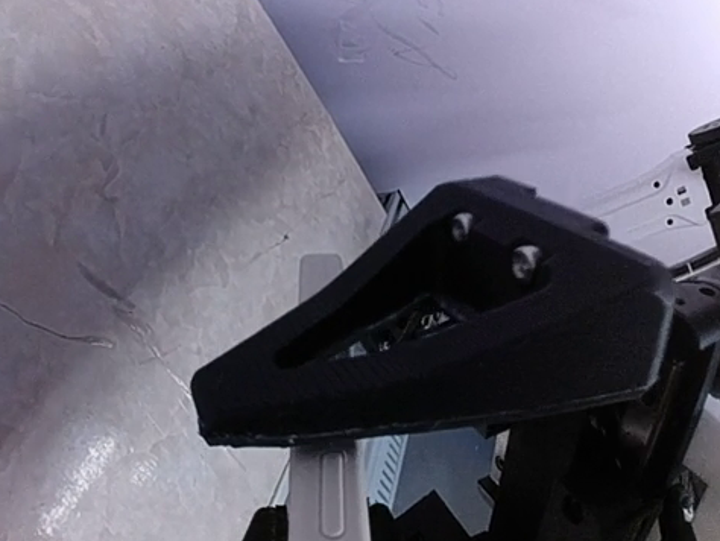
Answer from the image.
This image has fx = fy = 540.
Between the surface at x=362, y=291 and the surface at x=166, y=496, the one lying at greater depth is the surface at x=166, y=496.
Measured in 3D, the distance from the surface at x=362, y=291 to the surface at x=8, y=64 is 26 cm.
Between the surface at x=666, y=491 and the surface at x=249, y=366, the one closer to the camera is the surface at x=249, y=366.
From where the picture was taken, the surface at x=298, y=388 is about 8 cm away.
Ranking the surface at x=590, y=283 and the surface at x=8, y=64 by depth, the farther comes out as the surface at x=8, y=64.
